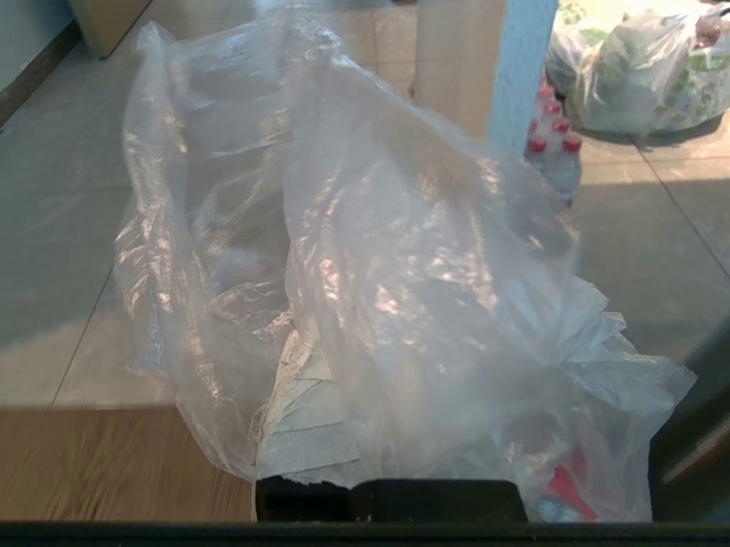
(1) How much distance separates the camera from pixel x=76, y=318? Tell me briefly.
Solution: The distance from the camera to pixel x=76, y=318 is 0.94 meters.
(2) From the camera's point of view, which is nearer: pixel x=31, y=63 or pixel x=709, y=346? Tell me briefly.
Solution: Of pixel x=31, y=63 and pixel x=709, y=346, the camera is closer to pixel x=709, y=346.
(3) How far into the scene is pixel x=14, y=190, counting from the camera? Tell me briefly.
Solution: Along the camera's viewing axis, pixel x=14, y=190 is 1.24 meters out.
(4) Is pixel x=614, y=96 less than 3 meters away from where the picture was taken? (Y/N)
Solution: Y.
